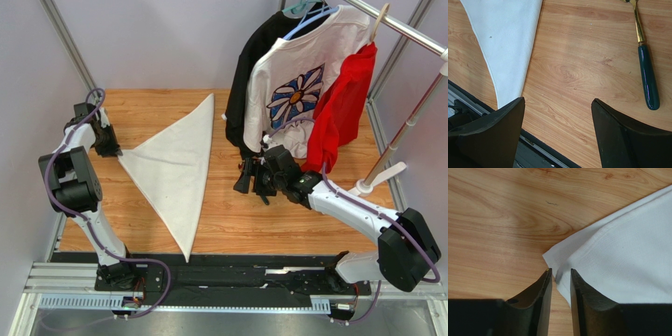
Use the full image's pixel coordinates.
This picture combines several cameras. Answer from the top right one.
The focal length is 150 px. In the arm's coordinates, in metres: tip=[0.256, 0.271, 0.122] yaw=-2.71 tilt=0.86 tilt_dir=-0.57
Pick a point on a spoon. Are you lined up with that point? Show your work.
Spoon: at (648, 73)
Where the gripper would land if lowered vertically: (594, 83)
Offset right in the image ≈ 0.073 m
Offset up in the image ≈ 0.020 m
Image right, in the arm's axes = (cos(yaw), sin(yaw)) = (cos(-2.71), sin(-2.71)) = (-0.908, -0.418)
Image up, in the arm's axes = (-sin(yaw), cos(yaw)) = (0.418, -0.908)
Move = offset right × image right + offset up × image up = 0.073 × (-0.908, -0.418) + 0.020 × (0.418, -0.908) = (-0.058, -0.049) m
New position = tip + move = (0.256, 0.271) + (-0.058, -0.049) = (0.198, 0.222) m
Length of the move = √((-0.058)² + (-0.049)²) = 0.076 m
Lined up (within 0.02 m)? 0.076 ≥ 0.02, so no
